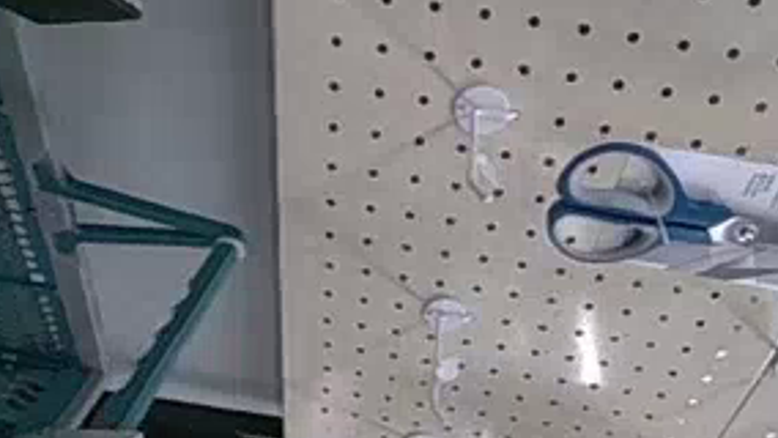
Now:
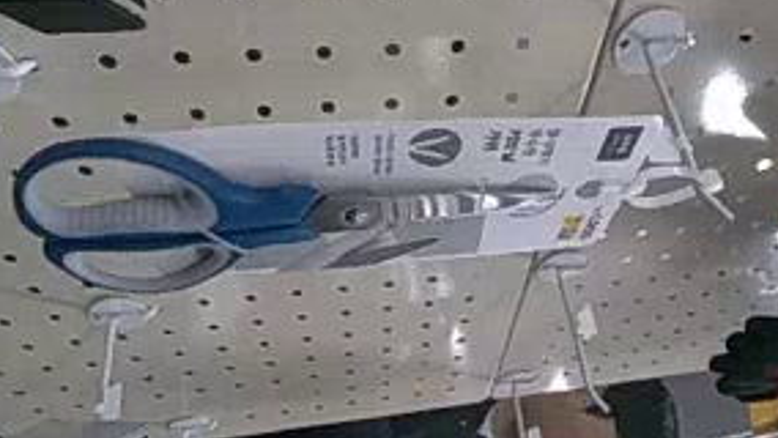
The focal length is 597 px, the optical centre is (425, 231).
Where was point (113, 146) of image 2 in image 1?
[643, 150]
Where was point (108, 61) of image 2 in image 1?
[559, 122]
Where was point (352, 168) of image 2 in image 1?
[757, 200]
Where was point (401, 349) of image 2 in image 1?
[629, 415]
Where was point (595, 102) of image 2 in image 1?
out of view
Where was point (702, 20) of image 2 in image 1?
out of view
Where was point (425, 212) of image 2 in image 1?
out of view
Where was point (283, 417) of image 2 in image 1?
out of view
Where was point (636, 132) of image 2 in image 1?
out of view
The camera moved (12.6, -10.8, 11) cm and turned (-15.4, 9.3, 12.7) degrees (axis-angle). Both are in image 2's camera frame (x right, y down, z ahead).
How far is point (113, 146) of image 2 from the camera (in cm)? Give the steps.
In image 1: (643, 150)
Lens distortion: small
Without the rotation = (643, 150) rotated by (15.4, -9.3, -12.7) degrees = (510, -54)
Disparity in x = 510 - 113 = 397 px
Pixels from centre = 510 - 425 = 85 px
Depth = (focal length * move right - pixels from centre * move ahead) / disparity = (597 * 12.6 - 85 * 11) / 397 = (7522.2 - 935) / 397 = 6587.2 / 397 = 16.6 cm
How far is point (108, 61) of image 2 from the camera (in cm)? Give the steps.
In image 1: (559, 122)
Lens distortion: small
Without the rotation = (559, 122) rotated by (15.4, -9.3, -12.7) degrees = (420, -71)
Disparity in x = 420 - 108 = 312 px
Pixels from centre = 420 - 425 = -5 px
Depth = (focal length * move right - pixels from centre * move ahead) / disparity = (597 * 12.6 - (-5) * 11) / 312 = (7522.2 - (-55)) / 312 = 7577.2 / 312 = 24.3 cm
